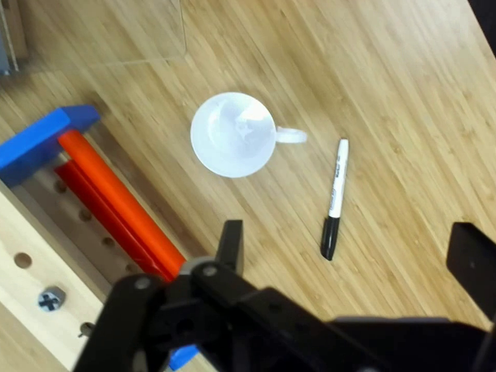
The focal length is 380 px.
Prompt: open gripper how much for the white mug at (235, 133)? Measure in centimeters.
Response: 7.3 centimeters

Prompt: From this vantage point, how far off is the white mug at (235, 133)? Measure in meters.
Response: 0.326 meters

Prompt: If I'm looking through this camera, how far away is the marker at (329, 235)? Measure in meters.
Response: 0.426 meters

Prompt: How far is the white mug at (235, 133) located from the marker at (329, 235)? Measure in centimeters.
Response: 17.1 centimeters

